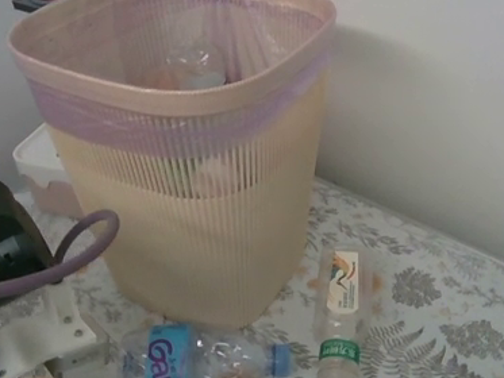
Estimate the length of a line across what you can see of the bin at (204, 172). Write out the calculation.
Physical size: about 24.8 cm
Opposite edges: (47, 125), (315, 163)
Apparent size = sqrt((315 - 47)^2 + (163 - 125)^2) = 271 px
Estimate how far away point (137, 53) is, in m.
0.584
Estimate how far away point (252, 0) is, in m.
0.556
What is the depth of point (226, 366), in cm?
53.2
